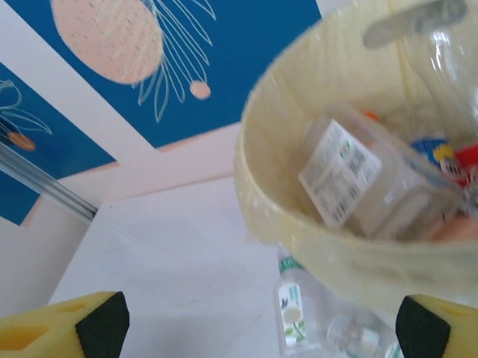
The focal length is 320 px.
To centre the bin at (326, 70) in a zoomed-in view, which direction should the view window pan, right or left?
right
Should someone who says the bottle at (300, 295) appears right of the gripper in the wrist camera view be corrected?
no
